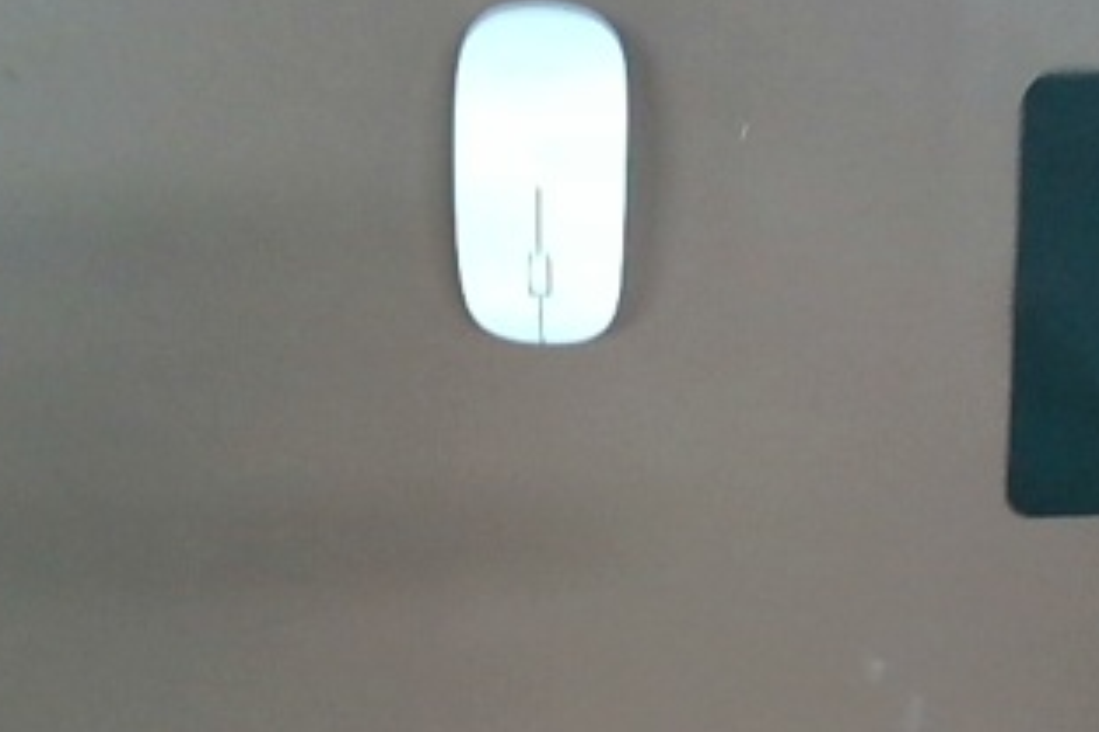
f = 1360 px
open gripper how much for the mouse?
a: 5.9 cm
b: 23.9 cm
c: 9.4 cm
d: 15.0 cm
a
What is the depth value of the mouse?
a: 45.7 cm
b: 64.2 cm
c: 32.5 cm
a
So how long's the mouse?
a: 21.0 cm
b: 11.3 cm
b
